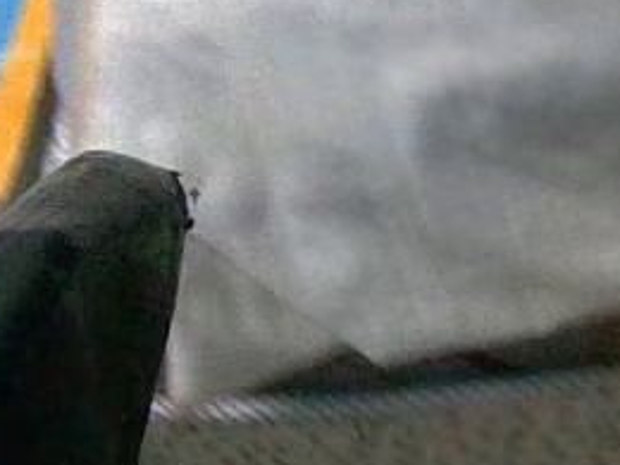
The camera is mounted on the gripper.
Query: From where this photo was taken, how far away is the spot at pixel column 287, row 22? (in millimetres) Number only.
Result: 264
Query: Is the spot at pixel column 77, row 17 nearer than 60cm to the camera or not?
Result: Yes.
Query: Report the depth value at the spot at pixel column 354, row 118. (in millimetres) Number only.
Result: 268
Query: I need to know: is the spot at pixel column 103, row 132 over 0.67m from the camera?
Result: No.
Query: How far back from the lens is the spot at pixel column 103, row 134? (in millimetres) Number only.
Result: 294
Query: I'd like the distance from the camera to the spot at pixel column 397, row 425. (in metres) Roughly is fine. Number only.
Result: 0.41
